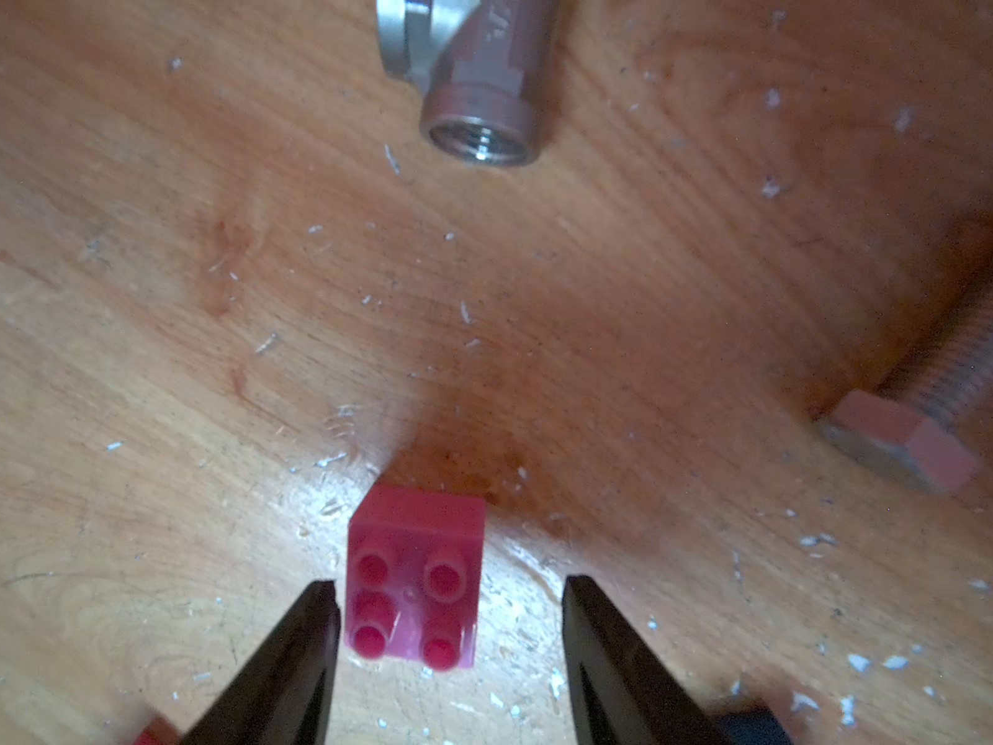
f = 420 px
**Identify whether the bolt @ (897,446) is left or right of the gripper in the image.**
Right

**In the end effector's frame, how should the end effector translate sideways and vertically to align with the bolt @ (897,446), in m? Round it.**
0.09 m right / 0.04 m up

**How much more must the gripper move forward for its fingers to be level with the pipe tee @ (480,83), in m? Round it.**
~0.03 m

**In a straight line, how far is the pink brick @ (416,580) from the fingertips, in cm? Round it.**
~1 cm

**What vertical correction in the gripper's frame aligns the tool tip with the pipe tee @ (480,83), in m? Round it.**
0.10 m up

